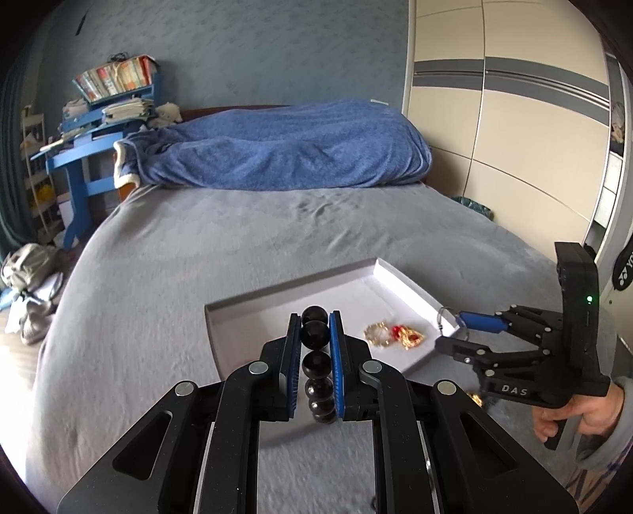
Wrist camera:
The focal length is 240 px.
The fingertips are 6 inches off the bed.
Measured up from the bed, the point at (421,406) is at 7 inches.
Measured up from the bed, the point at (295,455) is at 0 inches.
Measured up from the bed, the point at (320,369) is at 6 inches.
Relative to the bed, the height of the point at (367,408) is 7 inches.
